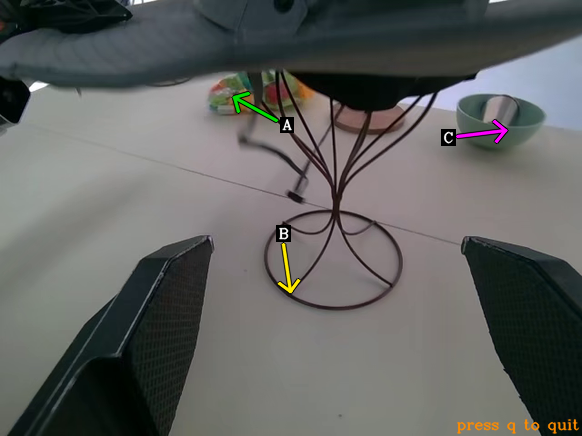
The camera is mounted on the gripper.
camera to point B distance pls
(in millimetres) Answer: 335mm
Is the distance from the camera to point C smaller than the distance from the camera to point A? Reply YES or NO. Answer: YES
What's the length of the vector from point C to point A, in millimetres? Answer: 415mm
